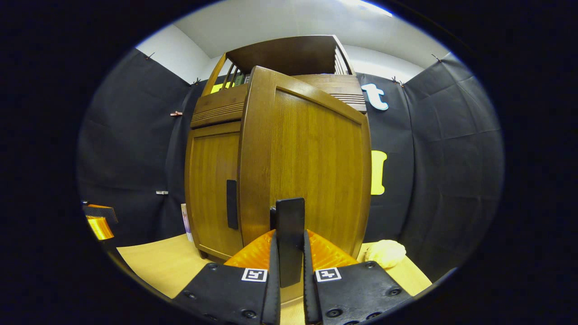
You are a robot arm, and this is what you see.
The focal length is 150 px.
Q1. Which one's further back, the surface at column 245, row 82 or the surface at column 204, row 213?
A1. The surface at column 245, row 82.

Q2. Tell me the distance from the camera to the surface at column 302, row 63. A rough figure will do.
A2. 64 centimetres.

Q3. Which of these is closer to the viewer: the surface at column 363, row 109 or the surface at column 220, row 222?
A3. The surface at column 363, row 109.

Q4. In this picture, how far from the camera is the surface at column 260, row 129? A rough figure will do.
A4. 15 centimetres.

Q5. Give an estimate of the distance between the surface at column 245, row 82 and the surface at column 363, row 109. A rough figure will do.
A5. 66 centimetres.

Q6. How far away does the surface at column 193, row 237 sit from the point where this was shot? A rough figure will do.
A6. 41 centimetres.

